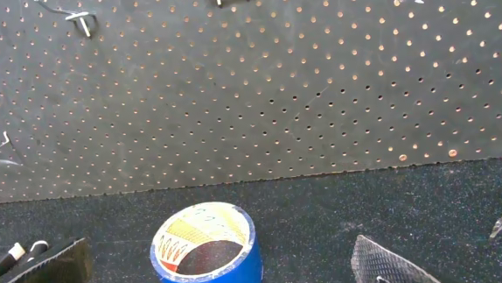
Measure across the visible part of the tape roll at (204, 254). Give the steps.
Actual size ≈ 9.2 cm
Edge pixels: (150, 255), (260, 255)
Size in the image = 260 − 150 = 110 px
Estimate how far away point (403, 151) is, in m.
0.330
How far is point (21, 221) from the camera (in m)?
0.416
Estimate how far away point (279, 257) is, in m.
0.272
